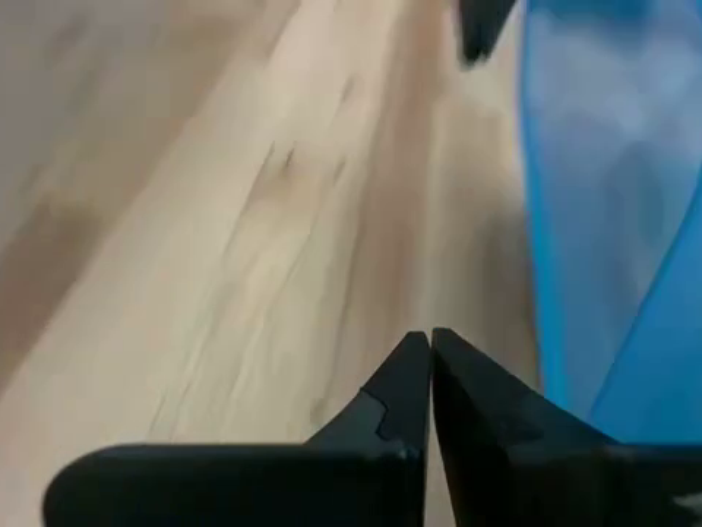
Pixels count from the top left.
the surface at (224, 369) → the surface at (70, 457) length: 0.05 meters
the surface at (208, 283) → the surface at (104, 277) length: 0.04 meters
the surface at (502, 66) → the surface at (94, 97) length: 0.29 meters
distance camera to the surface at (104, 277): 0.18 meters
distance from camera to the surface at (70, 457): 0.15 meters
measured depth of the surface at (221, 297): 0.19 meters
